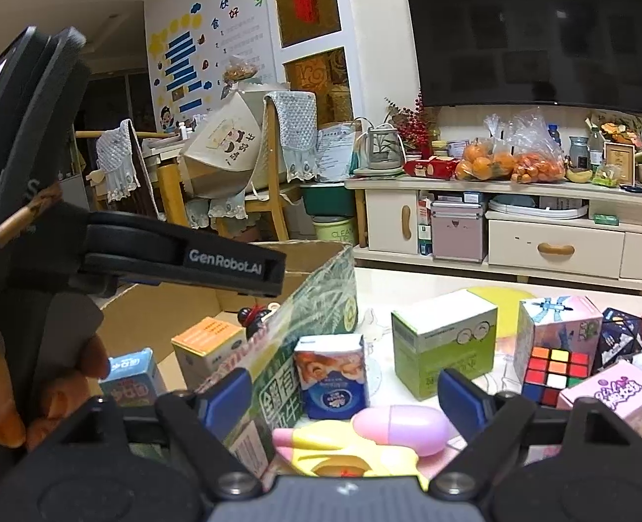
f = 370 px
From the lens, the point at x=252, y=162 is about 161.9cm away.
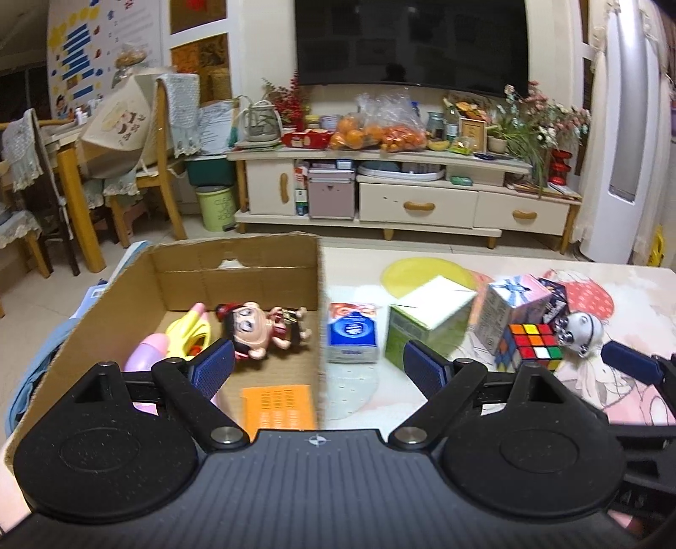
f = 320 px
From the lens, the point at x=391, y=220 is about 139.6cm away.
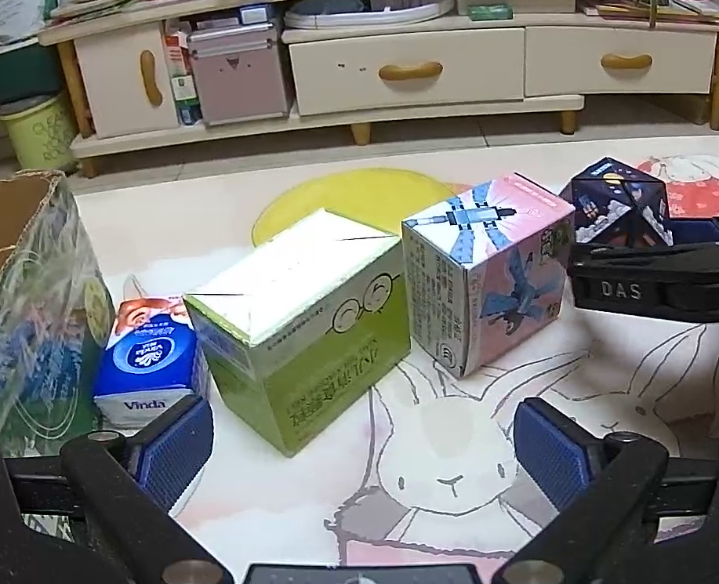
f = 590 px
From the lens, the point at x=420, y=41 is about 126.6cm away.
